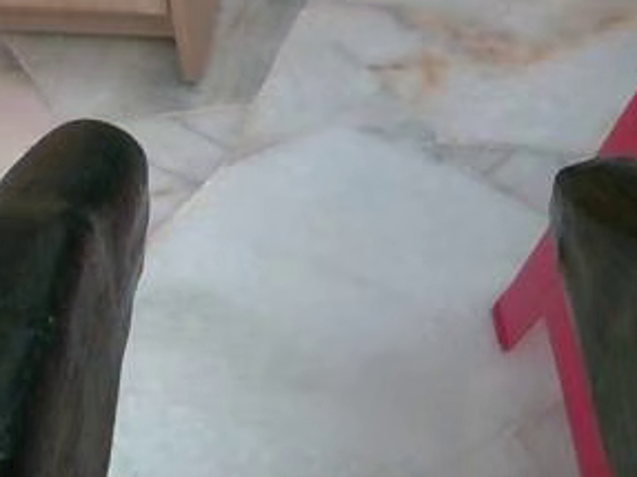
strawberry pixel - Strawberry not found
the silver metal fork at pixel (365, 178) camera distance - No silver metal fork in this image
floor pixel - (302, 331)
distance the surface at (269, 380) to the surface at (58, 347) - 63.4 cm
